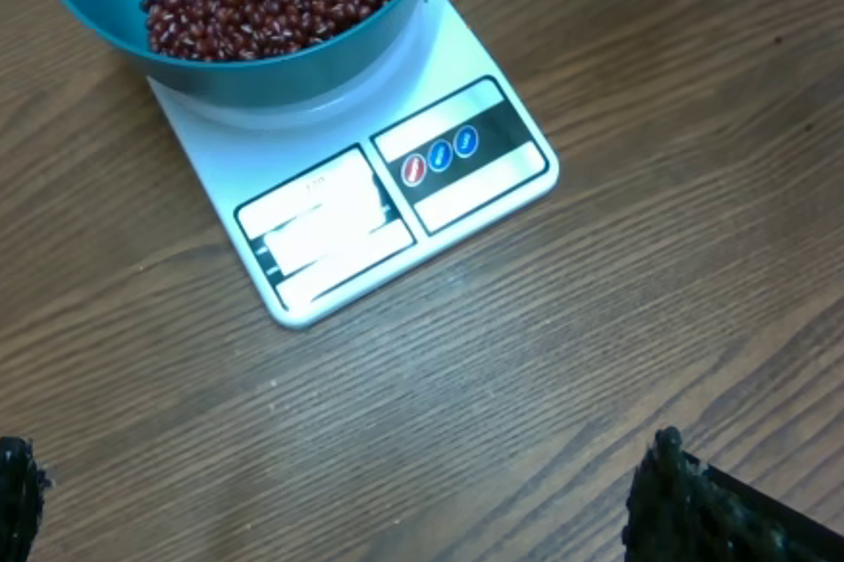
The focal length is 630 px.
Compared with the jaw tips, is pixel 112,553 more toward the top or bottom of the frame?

bottom

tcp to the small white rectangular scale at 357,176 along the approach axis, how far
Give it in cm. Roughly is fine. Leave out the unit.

21

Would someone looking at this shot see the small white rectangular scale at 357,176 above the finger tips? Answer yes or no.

yes

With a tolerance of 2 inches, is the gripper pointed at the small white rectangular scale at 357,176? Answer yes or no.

yes

